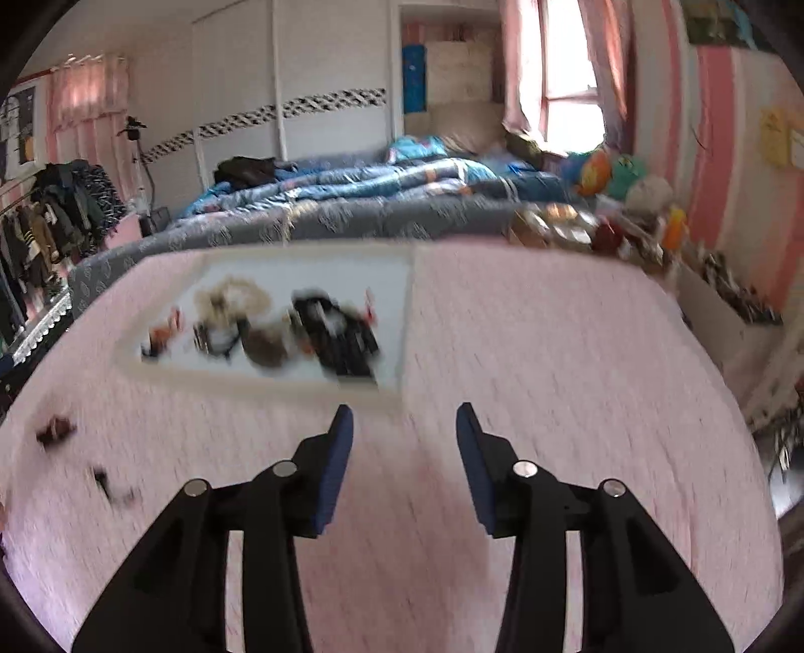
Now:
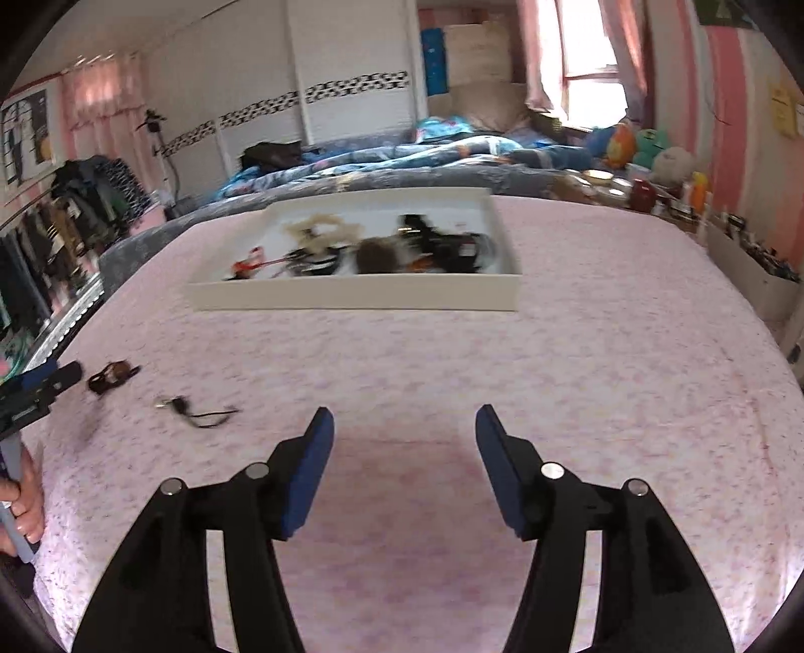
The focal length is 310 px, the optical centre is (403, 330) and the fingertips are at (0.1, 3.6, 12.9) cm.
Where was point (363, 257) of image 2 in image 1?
[253, 347]
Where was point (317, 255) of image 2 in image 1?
[222, 332]
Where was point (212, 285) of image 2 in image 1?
[128, 360]
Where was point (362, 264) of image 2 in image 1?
[252, 354]
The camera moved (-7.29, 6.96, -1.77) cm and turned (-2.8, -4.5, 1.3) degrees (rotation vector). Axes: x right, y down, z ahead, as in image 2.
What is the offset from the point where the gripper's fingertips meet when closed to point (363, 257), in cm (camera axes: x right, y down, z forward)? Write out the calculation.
In image 1: (253, 347)
Lens distortion: too large to triangulate
Estimated depth ≈ 27.2 cm
Right of the camera = (x - centre x) * depth / focal length = (363 - 403) * 27.2 / 310 = -3.5 cm
Down from the camera = (y - centre y) * depth / focal length = (257 - 330) * 27.2 / 310 = -6.4 cm
From the fingertips = (right, down, depth) - fingertips = (-3.5, -6.4, 27.2) - (0.1, 3.6, 12.9) = (-3.6, -10.0, 14.3) cm
Is that point where the fingertips would close? no
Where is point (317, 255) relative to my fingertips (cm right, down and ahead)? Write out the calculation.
In image 1: (222, 332)
Lens distortion: too large to triangulate
Estimated depth ≈ 31.5 cm
Right of the camera ≈ -9.2 cm
Down from the camera ≈ -8.0 cm
From the fingertips = (right, down, depth) - fingertips = (-9.2, -8.0, 31.5) - (0.1, 3.6, 12.9) = (-9.3, -11.6, 18.6) cm
Is that point where the fingertips would close? no
